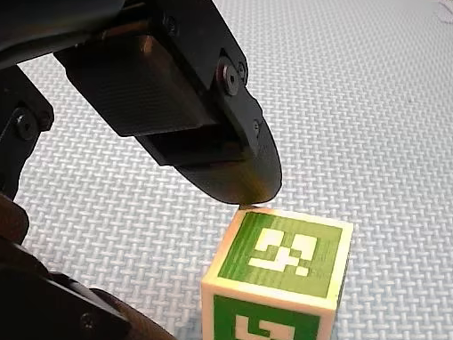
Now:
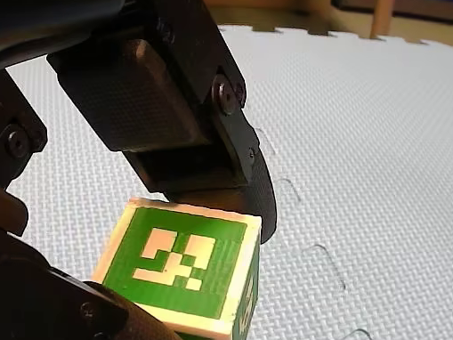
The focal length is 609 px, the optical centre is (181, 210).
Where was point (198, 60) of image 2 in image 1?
moved
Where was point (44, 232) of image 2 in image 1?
[299, 154]
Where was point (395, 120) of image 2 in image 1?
out of view
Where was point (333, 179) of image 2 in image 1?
out of view
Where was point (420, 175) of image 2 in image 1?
out of view
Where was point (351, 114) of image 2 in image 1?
out of view
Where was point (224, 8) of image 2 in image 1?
hidden
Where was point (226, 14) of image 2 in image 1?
hidden
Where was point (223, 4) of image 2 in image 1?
out of view
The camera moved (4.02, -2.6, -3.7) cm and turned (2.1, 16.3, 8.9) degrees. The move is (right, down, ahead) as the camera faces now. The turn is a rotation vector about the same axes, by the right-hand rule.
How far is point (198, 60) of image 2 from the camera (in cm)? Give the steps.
Same point in image 1: it moved, so can't triangulate
Estimated depth ≈ 11.5 cm
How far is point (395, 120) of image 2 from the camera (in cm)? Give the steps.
Same point in image 1: out of view, so can't triangulate
Estimated depth ≈ 40.6 cm
